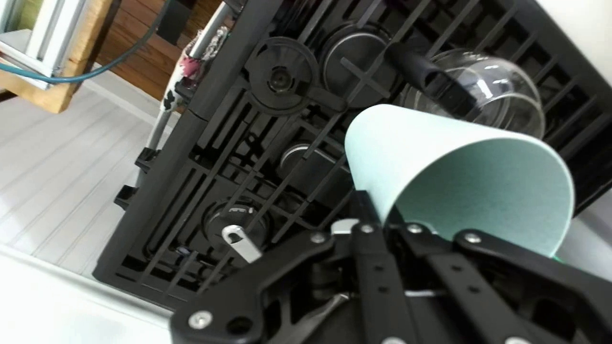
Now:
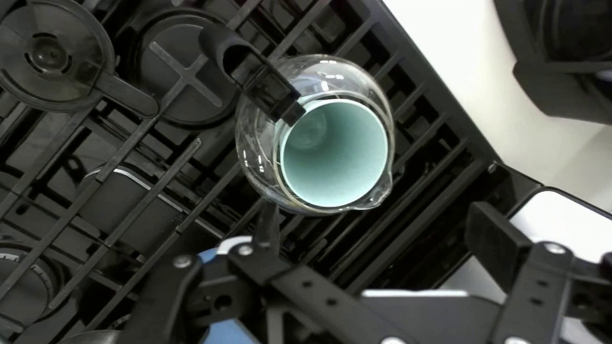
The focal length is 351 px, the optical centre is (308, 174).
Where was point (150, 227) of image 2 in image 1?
[331, 186]
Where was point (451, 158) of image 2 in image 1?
[581, 114]
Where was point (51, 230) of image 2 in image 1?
[274, 193]
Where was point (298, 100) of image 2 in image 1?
[476, 104]
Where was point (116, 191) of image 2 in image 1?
[309, 163]
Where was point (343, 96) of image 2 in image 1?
[509, 96]
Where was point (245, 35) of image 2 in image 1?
[404, 37]
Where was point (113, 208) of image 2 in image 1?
[307, 174]
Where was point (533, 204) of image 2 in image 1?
out of view
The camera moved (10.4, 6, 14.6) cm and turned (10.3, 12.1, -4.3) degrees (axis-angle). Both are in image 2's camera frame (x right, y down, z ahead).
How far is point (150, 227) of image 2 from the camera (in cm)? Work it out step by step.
Match in image 1: (331, 186)
Lens distortion: small
Corrected for the turn = (331, 186) rotated by (-10.3, -12.1, 4.3) degrees = (253, 250)
Disparity in x = 253 − 150 = 103 px
Pixels from centre = 253 − 308 = -55 px
Depth = (focal length × move right − pixels from centre × move ahead) ÷ disparity = (351 × 10.4 − (-55) × 14.6) ÷ 103 = (3650.4 − (-803)) ÷ 103 = 4453.4 ÷ 103 = 43.2 cm
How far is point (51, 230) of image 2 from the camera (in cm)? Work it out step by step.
Match in image 1: (274, 193)
Lens distortion: small
Corrected for the turn = (274, 193) rotated by (-10.3, -12.1, 4.3) degrees = (190, 254)
Disparity in x = 190 − 51 = 139 px
Pixels from centre = 190 − 308 = -118 px
Depth = (focal length × move right − pixels from centre × move ahead) ÷ disparity = (351 × 10.4 − (-118) × 14.6) ÷ 139 = (3650.4 − (-1722.8)) ÷ 139 = 5373.2 ÷ 139 = 38.7 cm
